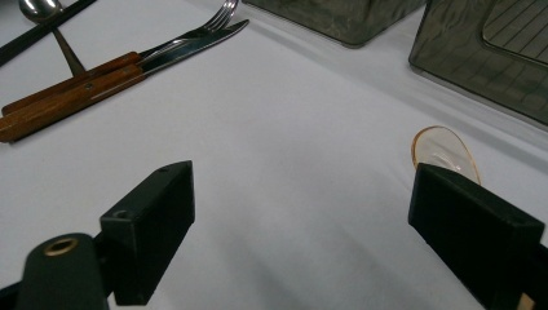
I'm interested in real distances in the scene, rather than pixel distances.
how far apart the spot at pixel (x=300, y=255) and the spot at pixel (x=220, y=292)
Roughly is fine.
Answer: 4 centimeters.
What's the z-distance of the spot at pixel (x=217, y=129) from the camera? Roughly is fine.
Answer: 18 centimeters.
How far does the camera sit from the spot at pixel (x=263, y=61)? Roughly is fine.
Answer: 22 centimeters.
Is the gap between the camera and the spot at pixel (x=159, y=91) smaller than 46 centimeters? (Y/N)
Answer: Y.
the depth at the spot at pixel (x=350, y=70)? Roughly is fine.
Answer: 20 centimeters.
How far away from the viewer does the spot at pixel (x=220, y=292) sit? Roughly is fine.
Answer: 12 centimeters.
